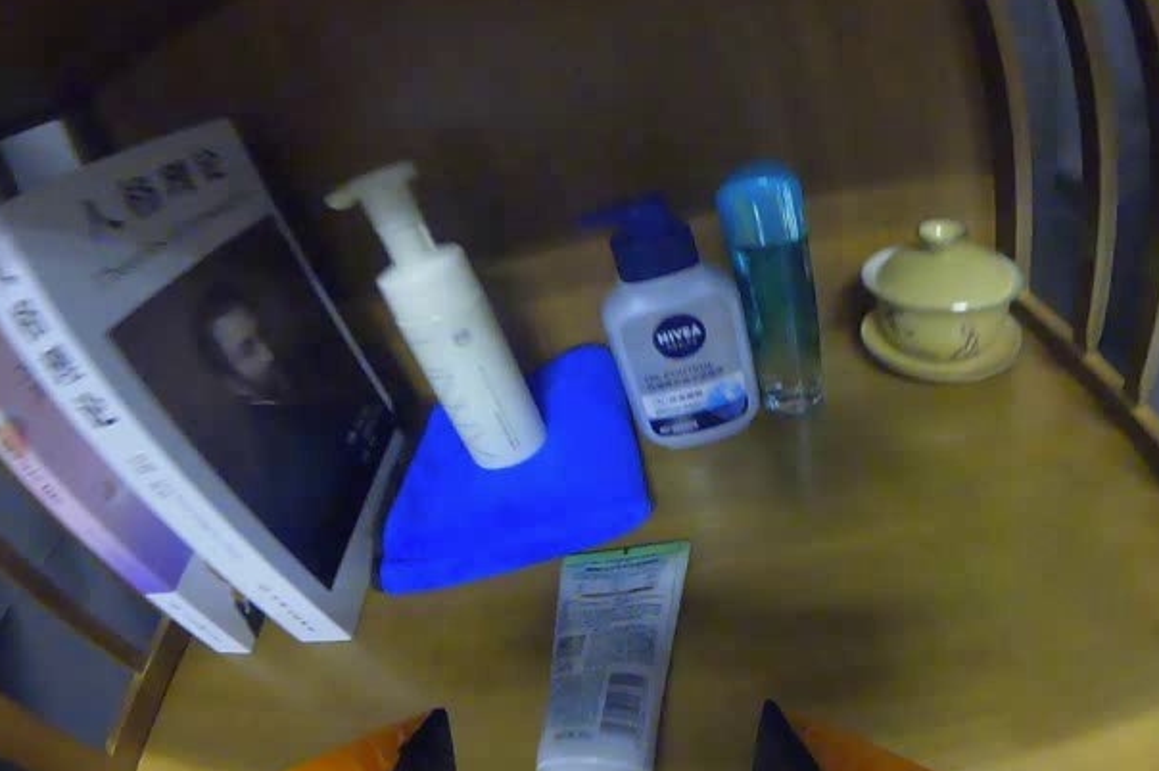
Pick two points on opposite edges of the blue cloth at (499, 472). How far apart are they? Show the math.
True size ≈ 12.6 cm
Edges: (392, 505), (634, 432)
Size in pixels = sqrt((634 - 392)^2 + (505 - 432)^2) = 253 px
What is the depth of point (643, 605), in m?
0.23
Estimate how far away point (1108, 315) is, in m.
0.22
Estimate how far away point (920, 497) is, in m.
0.24
